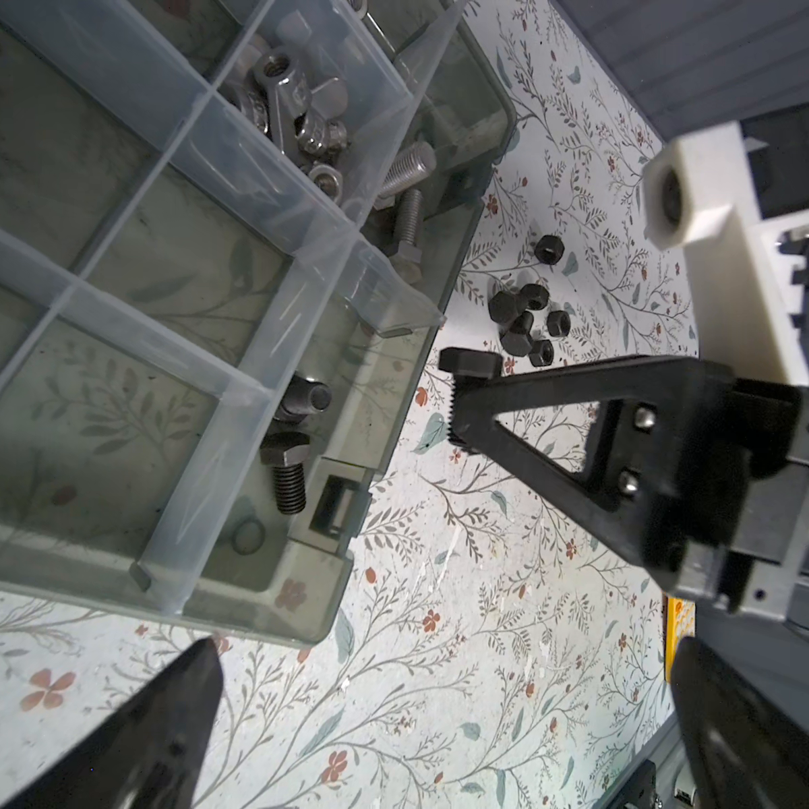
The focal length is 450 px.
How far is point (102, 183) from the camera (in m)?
0.173
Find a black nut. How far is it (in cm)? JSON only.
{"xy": [550, 248], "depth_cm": 37.1}
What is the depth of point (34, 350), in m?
0.155
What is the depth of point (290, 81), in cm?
18.3
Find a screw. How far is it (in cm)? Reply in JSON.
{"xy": [285, 447], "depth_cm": 20.3}
